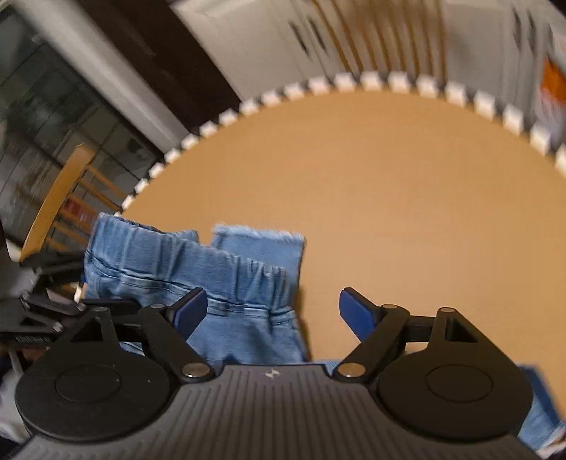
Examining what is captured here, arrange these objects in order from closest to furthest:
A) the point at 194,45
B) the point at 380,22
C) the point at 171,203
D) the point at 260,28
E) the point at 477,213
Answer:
the point at 477,213 < the point at 171,203 < the point at 380,22 < the point at 260,28 < the point at 194,45

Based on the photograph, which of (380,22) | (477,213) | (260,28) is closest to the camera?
(477,213)

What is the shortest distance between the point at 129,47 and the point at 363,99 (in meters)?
1.87

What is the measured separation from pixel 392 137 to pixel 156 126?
6.712 ft

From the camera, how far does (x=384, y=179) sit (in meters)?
0.21

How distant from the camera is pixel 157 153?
210.4cm

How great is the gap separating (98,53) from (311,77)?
152.1 centimetres

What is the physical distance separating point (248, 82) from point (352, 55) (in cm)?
51.8

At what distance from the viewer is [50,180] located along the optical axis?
4.469 ft

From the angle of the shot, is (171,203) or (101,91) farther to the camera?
(101,91)

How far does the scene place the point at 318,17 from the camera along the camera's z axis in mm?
696

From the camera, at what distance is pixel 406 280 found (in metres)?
0.17

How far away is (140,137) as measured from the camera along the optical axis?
6.399ft

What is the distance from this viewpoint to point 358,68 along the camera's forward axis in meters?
0.74

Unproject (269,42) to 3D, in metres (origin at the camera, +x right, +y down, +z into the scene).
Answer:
(-0.019, -0.757, 0.842)

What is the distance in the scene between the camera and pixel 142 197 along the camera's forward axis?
1.288ft

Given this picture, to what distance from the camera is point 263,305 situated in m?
0.18

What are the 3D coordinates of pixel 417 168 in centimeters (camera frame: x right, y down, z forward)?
(12.4, -5.8, 20.1)

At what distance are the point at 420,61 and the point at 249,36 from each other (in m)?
0.65

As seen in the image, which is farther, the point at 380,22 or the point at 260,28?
the point at 260,28

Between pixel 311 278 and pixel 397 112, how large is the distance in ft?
0.65

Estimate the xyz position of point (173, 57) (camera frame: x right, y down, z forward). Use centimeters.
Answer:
(-66.7, -117.7, 136.4)

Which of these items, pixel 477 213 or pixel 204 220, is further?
pixel 204 220
